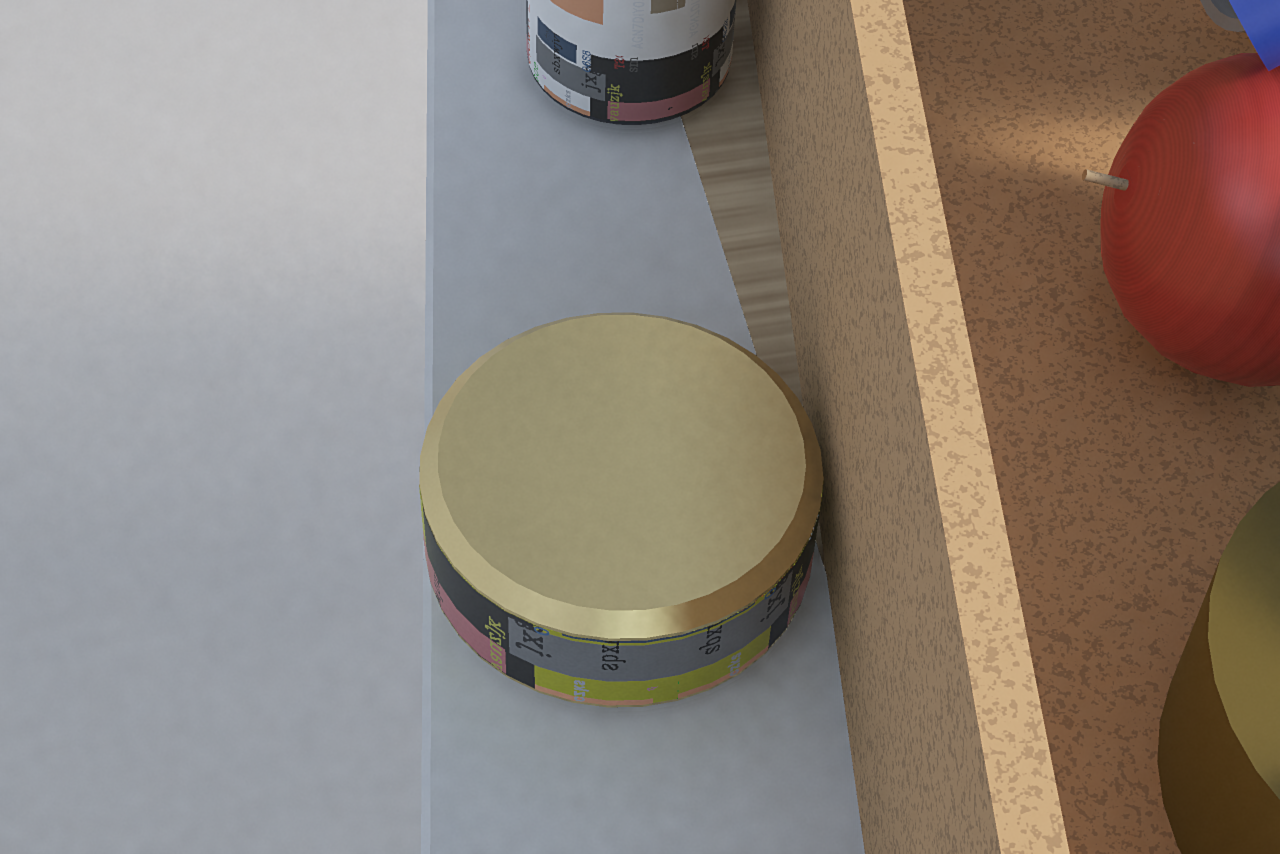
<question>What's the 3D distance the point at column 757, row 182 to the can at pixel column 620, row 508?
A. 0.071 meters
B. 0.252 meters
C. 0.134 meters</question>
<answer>C</answer>
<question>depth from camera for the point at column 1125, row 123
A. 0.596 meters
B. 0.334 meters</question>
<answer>A</answer>
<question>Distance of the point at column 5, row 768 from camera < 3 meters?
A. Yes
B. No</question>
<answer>A</answer>
